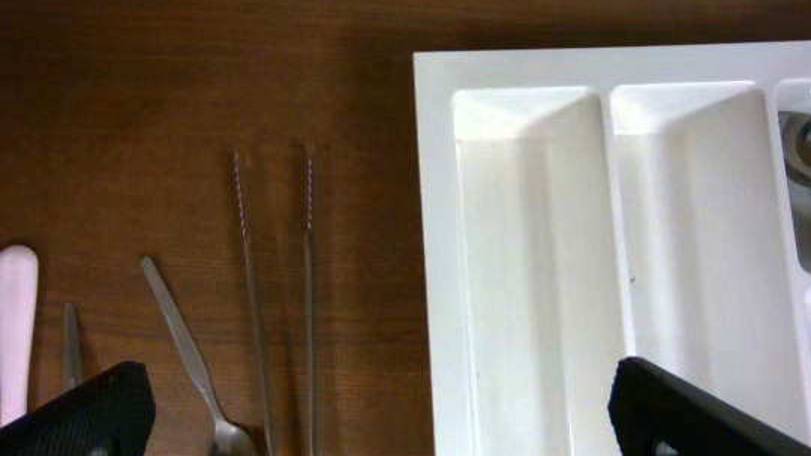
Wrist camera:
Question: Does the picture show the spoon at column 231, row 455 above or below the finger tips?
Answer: below

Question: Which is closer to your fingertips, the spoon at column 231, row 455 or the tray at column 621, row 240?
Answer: the tray

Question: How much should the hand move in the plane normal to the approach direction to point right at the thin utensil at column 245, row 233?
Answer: left: 78 millimetres; down: 57 millimetres

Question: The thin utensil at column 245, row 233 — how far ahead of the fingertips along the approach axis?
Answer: 169 millimetres

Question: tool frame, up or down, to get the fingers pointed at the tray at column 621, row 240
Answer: down

